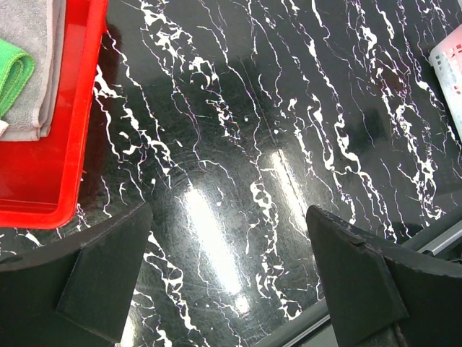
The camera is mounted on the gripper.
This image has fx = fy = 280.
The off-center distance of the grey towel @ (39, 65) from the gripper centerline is 20.9 cm left.
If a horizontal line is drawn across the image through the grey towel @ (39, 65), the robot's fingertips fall below it.
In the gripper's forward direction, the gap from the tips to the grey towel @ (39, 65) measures 20.4 cm.
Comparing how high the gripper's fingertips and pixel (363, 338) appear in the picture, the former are higher.
